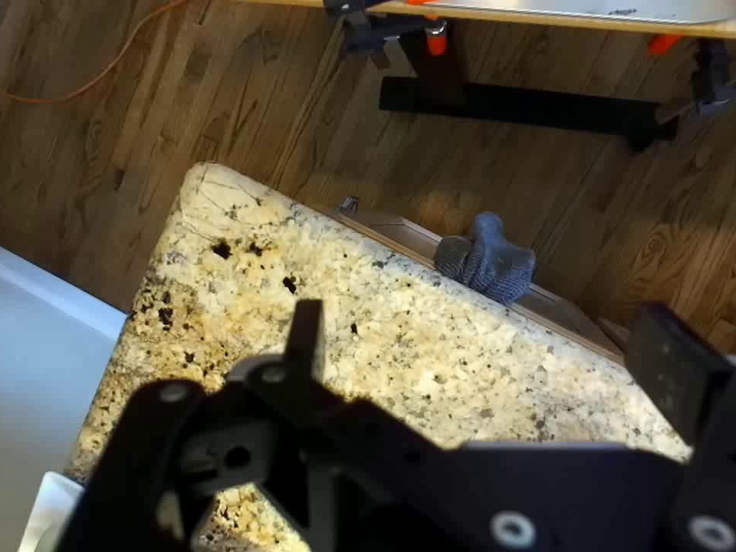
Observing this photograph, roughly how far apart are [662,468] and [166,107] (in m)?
1.702

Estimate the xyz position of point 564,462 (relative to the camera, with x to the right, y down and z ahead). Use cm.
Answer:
(3.3, 3.1, 9.3)

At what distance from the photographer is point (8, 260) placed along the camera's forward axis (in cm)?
168.6

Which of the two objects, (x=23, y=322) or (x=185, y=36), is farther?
(x=185, y=36)

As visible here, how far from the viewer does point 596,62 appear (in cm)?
134.6

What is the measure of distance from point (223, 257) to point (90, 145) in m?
1.331

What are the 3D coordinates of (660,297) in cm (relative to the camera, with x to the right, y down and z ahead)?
(72.2, 5.2, 138.2)

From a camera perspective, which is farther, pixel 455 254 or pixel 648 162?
pixel 648 162

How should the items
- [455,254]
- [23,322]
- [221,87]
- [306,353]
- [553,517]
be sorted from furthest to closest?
[221,87] > [23,322] > [455,254] > [306,353] > [553,517]

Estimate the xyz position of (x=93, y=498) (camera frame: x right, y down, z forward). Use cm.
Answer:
(-4.0, 3.2, 8.2)

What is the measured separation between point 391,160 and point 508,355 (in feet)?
3.370

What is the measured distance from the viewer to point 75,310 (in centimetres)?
158.6

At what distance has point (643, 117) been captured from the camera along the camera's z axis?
4.251 ft

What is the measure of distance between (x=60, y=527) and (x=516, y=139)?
1227mm

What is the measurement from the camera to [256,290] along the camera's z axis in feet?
1.852

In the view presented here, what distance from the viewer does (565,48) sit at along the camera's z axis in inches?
53.43

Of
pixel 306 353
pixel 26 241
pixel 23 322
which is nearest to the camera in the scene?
pixel 306 353

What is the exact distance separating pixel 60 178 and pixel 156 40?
50.7 cm

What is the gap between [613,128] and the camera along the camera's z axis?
1312 millimetres

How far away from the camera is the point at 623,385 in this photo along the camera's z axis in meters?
0.501

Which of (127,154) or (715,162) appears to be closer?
(715,162)

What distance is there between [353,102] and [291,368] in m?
1.438

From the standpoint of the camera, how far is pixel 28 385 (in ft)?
3.981
